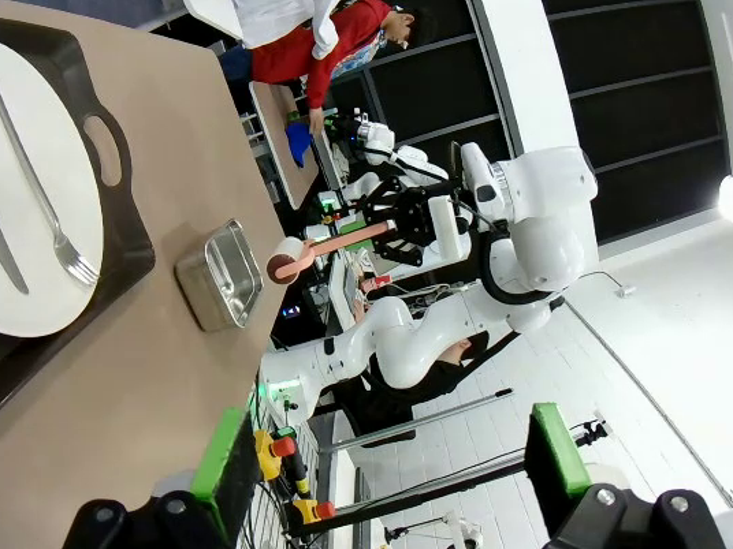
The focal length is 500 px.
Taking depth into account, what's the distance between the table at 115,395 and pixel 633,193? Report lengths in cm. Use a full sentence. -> distance from the table at 115,395 to pixel 633,193 is roughly 548.5 centimeters
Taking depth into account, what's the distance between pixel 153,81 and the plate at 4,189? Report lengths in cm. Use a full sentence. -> distance from pixel 153,81 to the plate at 4,189 is roughly 44.9 centimeters
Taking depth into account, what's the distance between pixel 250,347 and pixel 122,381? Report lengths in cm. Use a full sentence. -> distance from pixel 250,347 to pixel 122,381 is roughly 36.7 centimeters
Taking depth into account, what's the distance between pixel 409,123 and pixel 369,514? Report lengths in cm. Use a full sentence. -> distance from pixel 409,123 to pixel 369,514 is roughly 417.2 centimeters
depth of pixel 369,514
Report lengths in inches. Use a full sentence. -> Looking through the camera, pixel 369,514 is about 34.5 inches away.
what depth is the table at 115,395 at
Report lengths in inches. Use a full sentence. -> The distance between the lens and the table at 115,395 is 16.4 inches.
